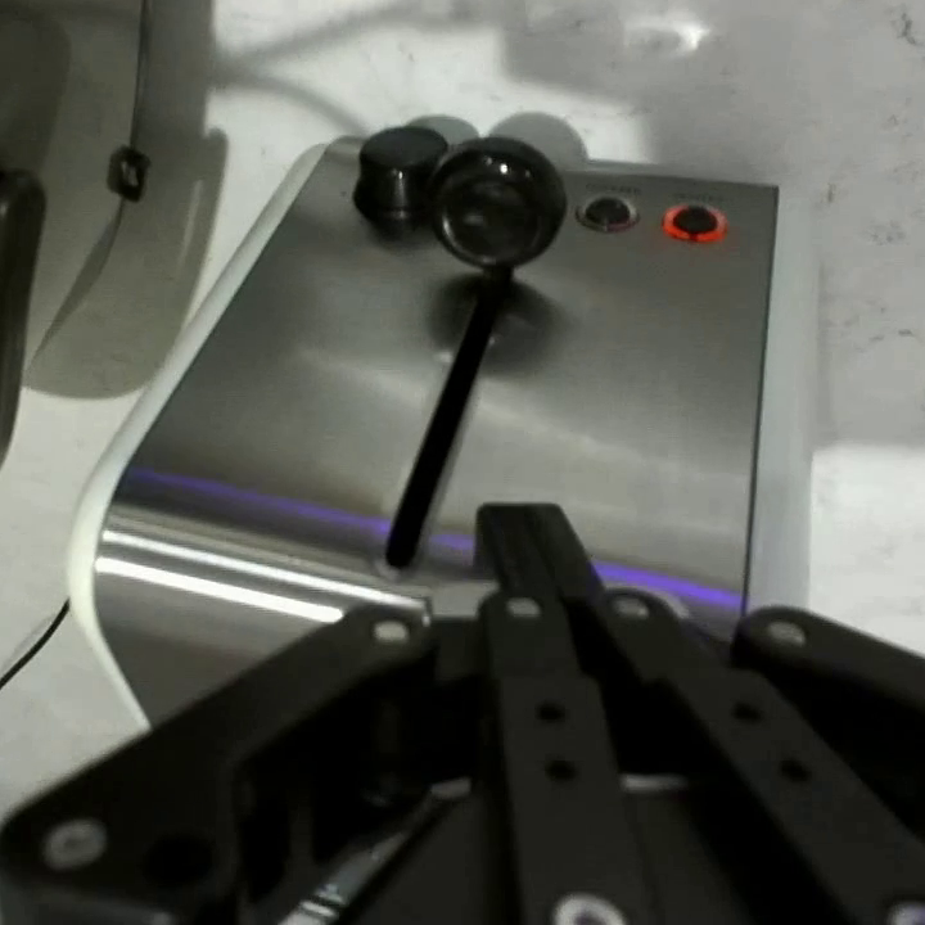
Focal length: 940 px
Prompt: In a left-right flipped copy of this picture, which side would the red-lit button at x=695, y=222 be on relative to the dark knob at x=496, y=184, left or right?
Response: left

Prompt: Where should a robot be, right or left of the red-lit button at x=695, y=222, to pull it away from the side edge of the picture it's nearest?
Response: left

